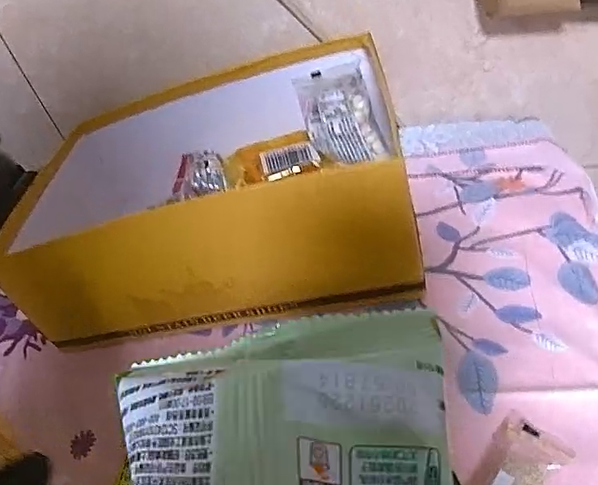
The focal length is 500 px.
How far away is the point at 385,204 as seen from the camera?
0.945 ft

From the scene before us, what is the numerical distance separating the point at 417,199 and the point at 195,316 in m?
0.213

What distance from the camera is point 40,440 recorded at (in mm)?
348

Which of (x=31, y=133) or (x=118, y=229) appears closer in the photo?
(x=118, y=229)

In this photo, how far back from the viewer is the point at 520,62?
450 millimetres

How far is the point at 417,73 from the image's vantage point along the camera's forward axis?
18.74 inches

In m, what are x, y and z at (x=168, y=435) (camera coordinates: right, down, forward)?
(-0.027, 0.038, 0.092)

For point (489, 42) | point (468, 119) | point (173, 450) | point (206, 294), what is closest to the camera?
point (173, 450)

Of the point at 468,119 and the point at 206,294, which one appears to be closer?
the point at 206,294

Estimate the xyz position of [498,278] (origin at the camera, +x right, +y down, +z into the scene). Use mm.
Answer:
(143, 21, 339)

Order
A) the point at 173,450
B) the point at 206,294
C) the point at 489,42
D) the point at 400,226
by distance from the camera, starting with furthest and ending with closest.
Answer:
the point at 489,42 → the point at 206,294 → the point at 400,226 → the point at 173,450

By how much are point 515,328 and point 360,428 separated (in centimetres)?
24.9

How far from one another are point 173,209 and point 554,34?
15.69 inches

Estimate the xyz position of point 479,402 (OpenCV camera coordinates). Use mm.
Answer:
(109, 93, 273)

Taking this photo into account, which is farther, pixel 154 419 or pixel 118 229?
pixel 118 229

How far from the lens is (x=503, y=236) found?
0.368 meters

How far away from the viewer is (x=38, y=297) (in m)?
0.359

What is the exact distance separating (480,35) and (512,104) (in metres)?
0.086

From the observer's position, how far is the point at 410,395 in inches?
3.84

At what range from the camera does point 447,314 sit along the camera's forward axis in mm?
328

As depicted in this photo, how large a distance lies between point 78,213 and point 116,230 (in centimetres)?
19.4

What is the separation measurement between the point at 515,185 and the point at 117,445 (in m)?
0.387

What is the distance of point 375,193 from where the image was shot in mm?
282
